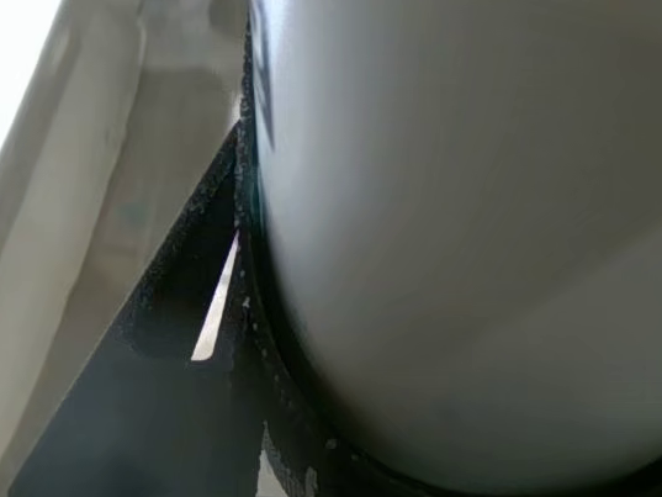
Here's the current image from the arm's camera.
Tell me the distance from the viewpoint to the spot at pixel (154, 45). 77.0 cm
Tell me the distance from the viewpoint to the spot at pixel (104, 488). 7.1 cm
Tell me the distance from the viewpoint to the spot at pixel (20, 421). 66.1 cm
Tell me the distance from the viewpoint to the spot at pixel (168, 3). 77.9 cm
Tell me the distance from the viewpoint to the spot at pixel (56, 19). 32.7 cm
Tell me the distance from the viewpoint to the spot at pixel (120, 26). 75.0 cm
